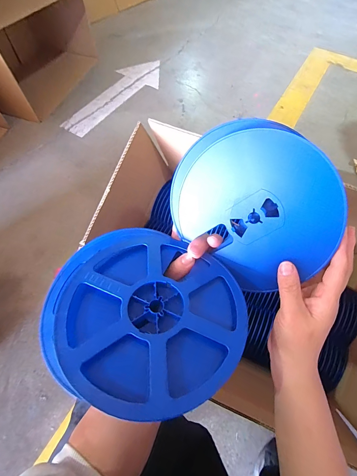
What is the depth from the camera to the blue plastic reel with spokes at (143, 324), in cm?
25.2
